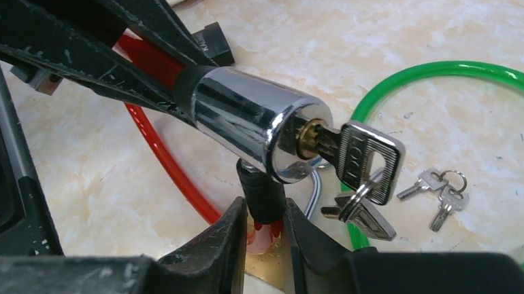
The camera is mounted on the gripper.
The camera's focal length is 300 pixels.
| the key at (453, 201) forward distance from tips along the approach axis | 0.040 metres |
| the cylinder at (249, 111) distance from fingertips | 0.079 metres |
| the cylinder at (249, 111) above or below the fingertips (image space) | above |
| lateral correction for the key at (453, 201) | right |
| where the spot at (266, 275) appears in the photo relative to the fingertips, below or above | below |
